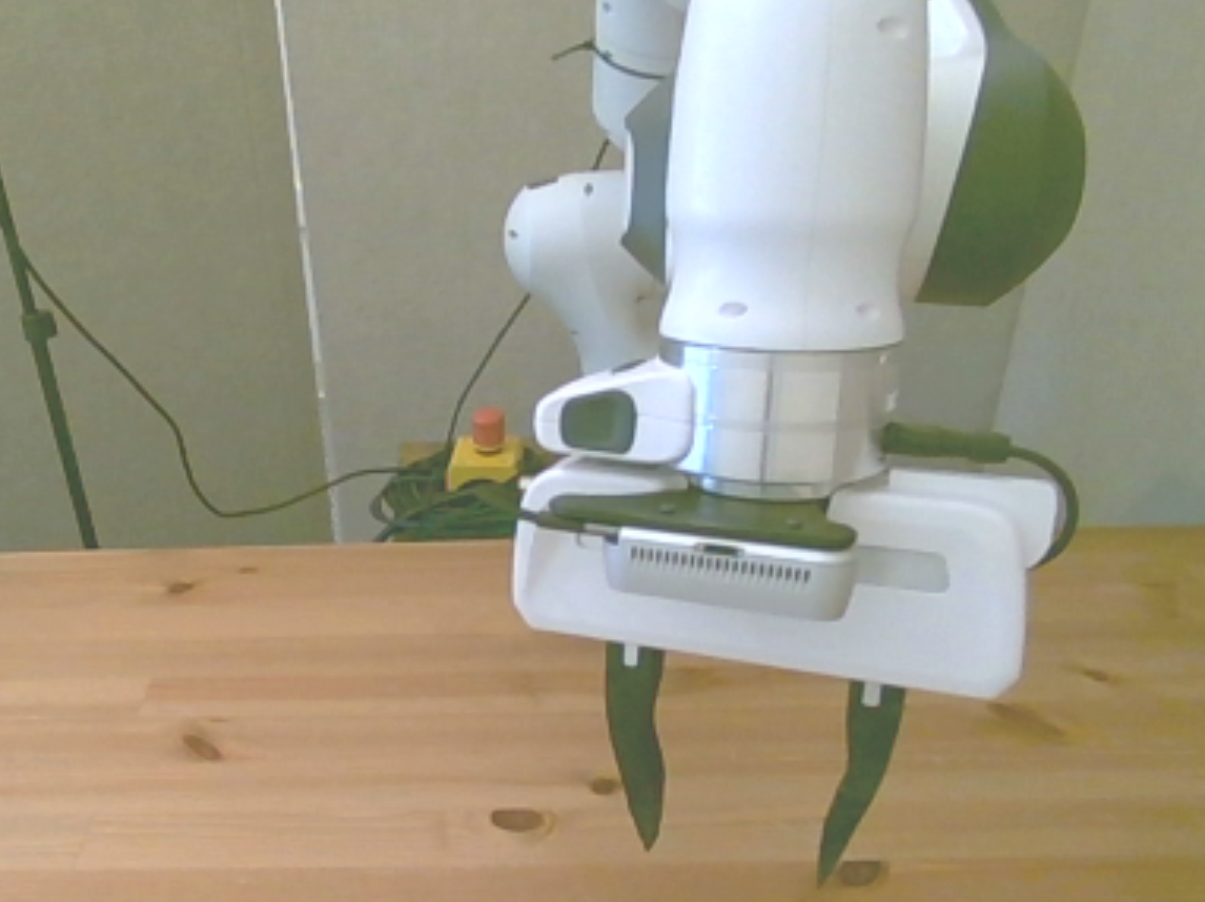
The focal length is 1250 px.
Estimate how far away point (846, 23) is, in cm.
38.6
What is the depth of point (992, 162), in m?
0.470
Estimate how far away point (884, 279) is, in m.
0.422
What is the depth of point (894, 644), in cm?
46.1
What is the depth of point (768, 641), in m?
0.481
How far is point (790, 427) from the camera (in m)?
0.428
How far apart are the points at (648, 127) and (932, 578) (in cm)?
19.7
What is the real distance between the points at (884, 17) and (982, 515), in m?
0.165
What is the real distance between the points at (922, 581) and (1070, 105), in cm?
19.9
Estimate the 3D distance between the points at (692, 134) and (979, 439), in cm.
14.6
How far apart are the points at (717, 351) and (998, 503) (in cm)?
11.0
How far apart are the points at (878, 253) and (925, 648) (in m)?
0.141
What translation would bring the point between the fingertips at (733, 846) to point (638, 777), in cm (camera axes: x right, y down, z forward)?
-4.1, -3.0, -0.4
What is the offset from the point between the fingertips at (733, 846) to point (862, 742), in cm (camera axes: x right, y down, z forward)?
3.9, -4.9, -5.1
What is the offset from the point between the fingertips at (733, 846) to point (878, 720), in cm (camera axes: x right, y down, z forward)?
4.3, -5.8, -5.7
